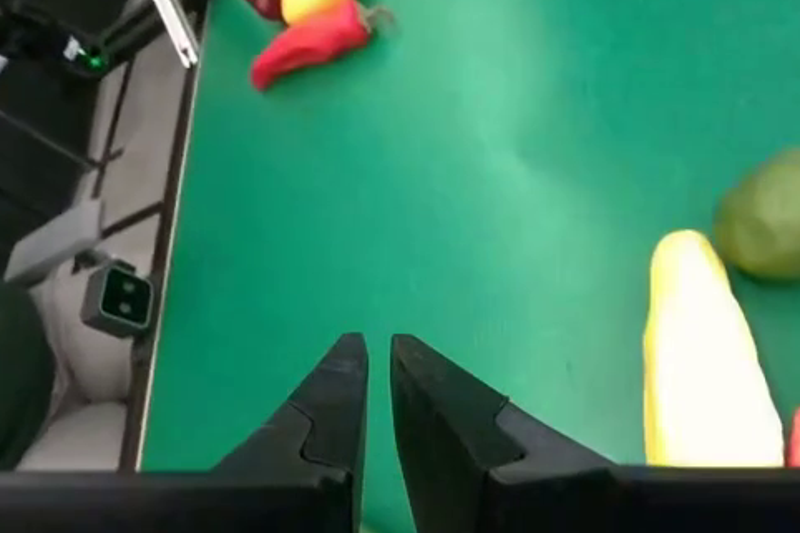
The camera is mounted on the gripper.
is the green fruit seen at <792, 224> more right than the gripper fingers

yes

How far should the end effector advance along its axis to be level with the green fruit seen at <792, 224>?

In the gripper's forward direction, the gap from the tips to the green fruit seen at <792, 224> measures 8.4 cm.

